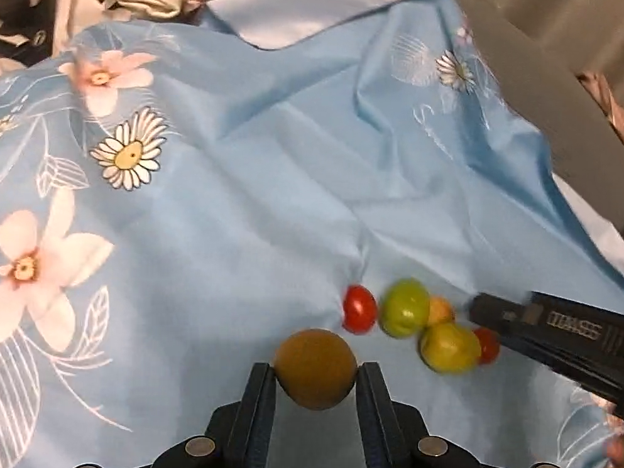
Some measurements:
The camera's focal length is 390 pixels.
The red tomato at x=360, y=304 is where the small yellow-orange fruit at x=315, y=364 needs to go. Does it have to move closer to the camera or farther from the camera?
farther
With respect to the camera, is the light blue flowered cloth at x=74, y=272 moved farther or closer when it's brought to the small yellow-orange fruit at x=315, y=364?
closer
Across the image, toward the light blue flowered cloth at x=74, y=272, which way does the red tomato at x=360, y=304 need to go? Left or right?
left
The small yellow-orange fruit at x=315, y=364 is the destination. Which way should the light blue flowered cloth at x=74, y=272 be pushed: left or right?
right
Up or down in the image: which way must the light blue flowered cloth at x=74, y=272 move to reach the small yellow-orange fruit at x=315, y=364?
down
Is the small yellow-orange fruit at x=315, y=364 more than 10 mm wide from edge to edge? Return a boolean.
true
